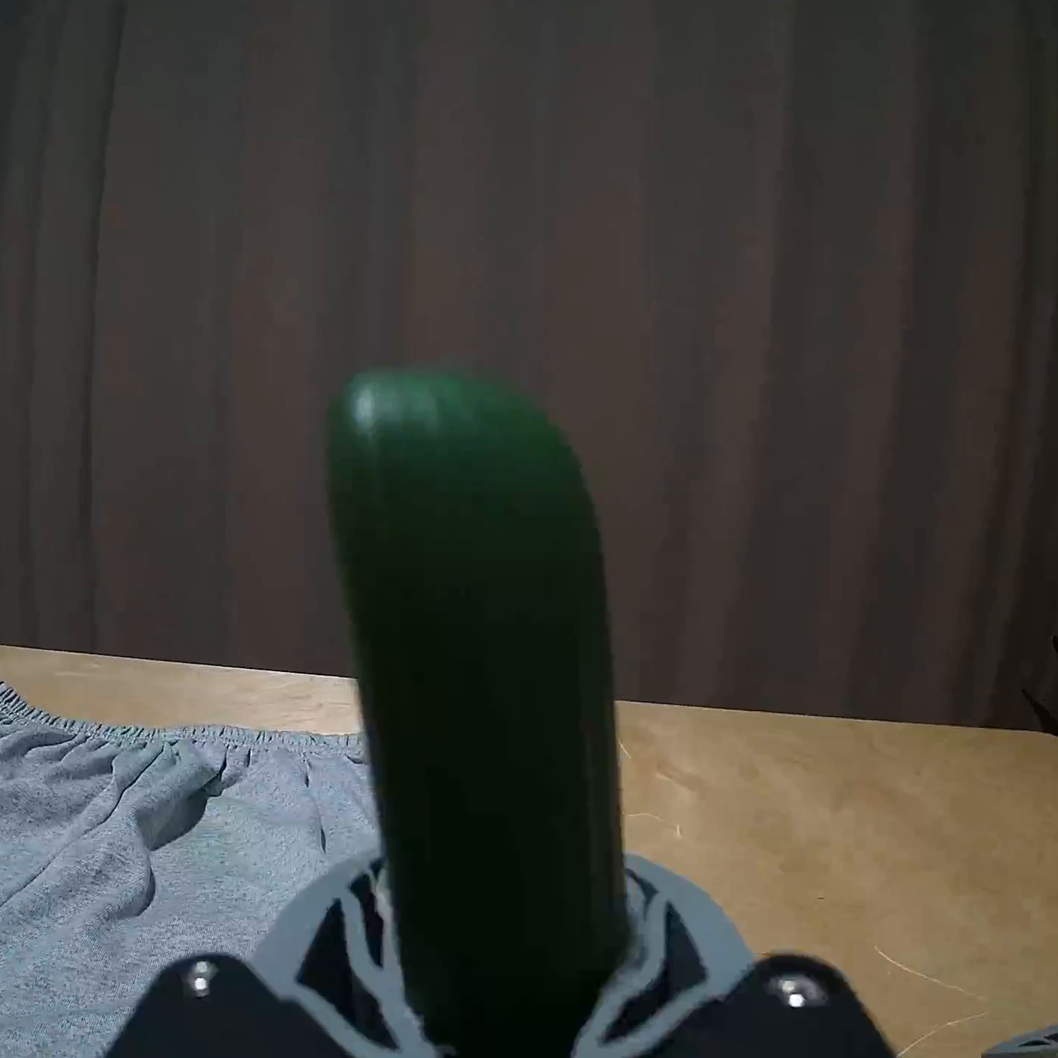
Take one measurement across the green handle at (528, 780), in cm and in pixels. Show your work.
Real span ≈ 2.7 cm
Edges: (378, 804), (616, 767)
Apparent span = √((616 − 378)² + (804 − 767)²) = 241 px
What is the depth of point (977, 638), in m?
1.10
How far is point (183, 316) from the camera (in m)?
1.03
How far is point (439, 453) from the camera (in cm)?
6.9
